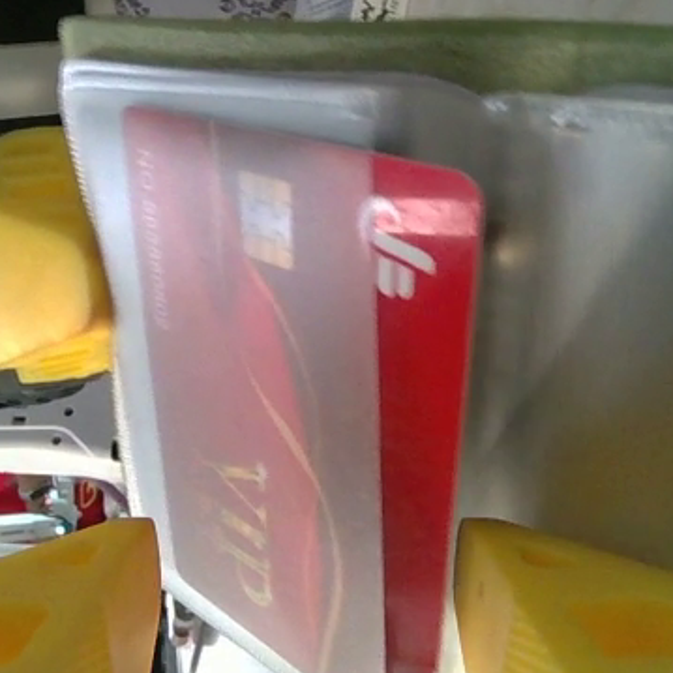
Tell me the horizontal and vertical moves to align the end effector with the red credit card. Use millimeters. Number only. Count left and up as positive.
Answer: (+1, +14)
Measured only along the gripper's pointing direction, how far away from the fingertips is the red credit card (millimeters)? Number only.
Answer: 10
